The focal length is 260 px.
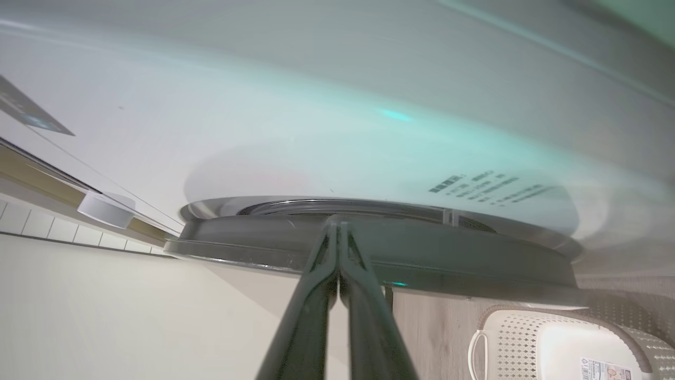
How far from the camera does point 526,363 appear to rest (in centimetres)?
56.9

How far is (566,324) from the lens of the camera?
19.79 inches

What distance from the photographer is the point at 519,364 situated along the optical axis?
1.861ft

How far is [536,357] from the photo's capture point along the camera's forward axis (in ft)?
1.842

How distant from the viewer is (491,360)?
22.09 inches
